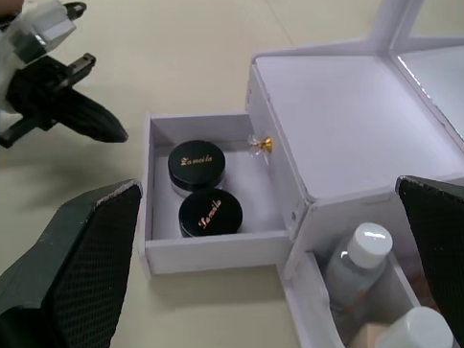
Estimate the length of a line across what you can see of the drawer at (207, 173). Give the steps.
Physical span ≈ 14.7 cm
Opposite edges: (202, 115), (216, 268)
Apparent span = √((216 − 202)² + (268 − 115)²) = 154 px
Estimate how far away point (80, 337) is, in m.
0.06
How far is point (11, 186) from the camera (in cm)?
37.9
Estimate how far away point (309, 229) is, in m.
0.26
